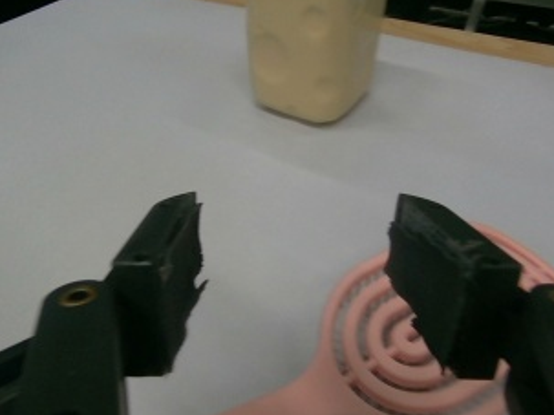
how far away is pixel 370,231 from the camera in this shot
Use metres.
The depth is 0.241 m.
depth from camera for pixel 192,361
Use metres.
Somewhere near 0.187 m.
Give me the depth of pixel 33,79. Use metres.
Its depth is about 0.381 m.
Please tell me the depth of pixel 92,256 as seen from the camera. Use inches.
Close to 9.0 in.
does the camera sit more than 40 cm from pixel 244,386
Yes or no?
No
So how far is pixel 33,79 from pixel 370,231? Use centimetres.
Best guess: 36.0 cm.
